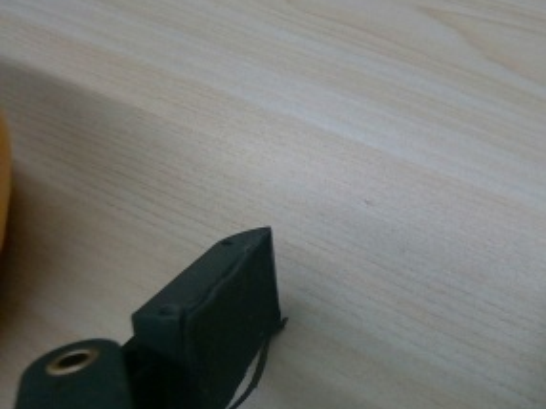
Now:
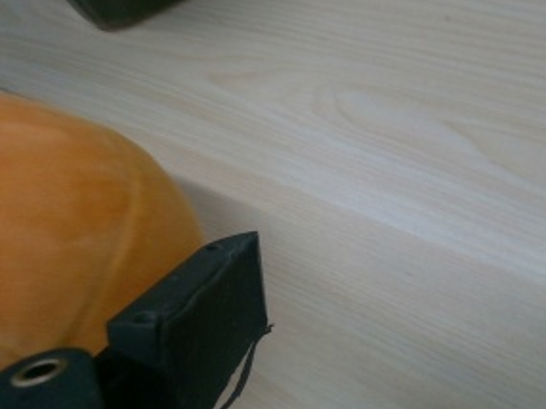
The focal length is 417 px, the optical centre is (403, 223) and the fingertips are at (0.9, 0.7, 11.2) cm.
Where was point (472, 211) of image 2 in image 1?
[460, 118]
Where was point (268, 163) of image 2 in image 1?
[166, 51]
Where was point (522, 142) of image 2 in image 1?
[527, 36]
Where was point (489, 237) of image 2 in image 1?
[485, 153]
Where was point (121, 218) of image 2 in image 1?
out of view
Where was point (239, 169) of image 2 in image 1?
[119, 56]
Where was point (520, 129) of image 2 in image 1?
[524, 21]
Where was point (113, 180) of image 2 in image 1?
out of view
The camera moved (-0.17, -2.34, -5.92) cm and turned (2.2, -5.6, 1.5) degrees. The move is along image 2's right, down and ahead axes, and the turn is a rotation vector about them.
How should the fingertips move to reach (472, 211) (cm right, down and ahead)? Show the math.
Same point in image 1: (460, 118)
Lens distortion: small
Without the rotation = (460, 118) rotated by (-2.2, 5.6, -1.5) degrees = (499, 131)
Parallax in y = 131 − 211 = -80 px
Pixels from centre = 131 − 223 = -92 px
Depth = (focal length × move down − pixels from centre × move ahead) / parallax = (417 × (-2.34) − (-92) × (-5.92)) / (-80) = (-975.78 − 544.64) / (-80) = -1520.42 / (-80) = 19.0 cm
Right of the camera = (x − centre x) × depth / focal length = (472 − 403) × 19.0 / 417 = 3.1 cm
Down from the camera = (y − centre y) × depth / focal length = (211 − 223) × 19.0 / 417 = -0.5 cm
From the fingertips = (right, down, depth) − fingertips = (3.1, -0.5, 19.0) − (0.9, 0.7, 11.2) = (2.2, -1.2, 7.8) cm
Between the fingers? no
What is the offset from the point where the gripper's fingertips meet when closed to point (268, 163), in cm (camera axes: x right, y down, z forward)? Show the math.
Same point in image 1: (166, 51)
Lens distortion: small
Without the rotation = (166, 51) rotated by (-2.2, 5.6, -1.5) degrees = (216, 83)
Parallax in y = 83 − 163 = -80 px
Pixels from centre = 83 − 223 = -140 px
Depth = (focal length × move down − pixels from centre × move ahead) / parallax = (417 × (-2.34) − (-140) × (-5.92)) / (-80) = (-975.78 − 828.8) / (-80) = -1804.58 / (-80) = 22.6 cm
Right of the camera = (x − centre x) × depth / focal length = (268 − 403) × 22.6 / 417 = -7.3 cm
Down from the camera = (y − centre y) × depth / focal length = (163 − 223) × 22.6 / 417 = -3.3 cm
From the fingertips = (right, down, depth) − fingertips = (-7.3, -3.3, 22.6) − (0.9, 0.7, 11.2) = (-8.2, -4.0, 11.4) cm
Between the fingers? no
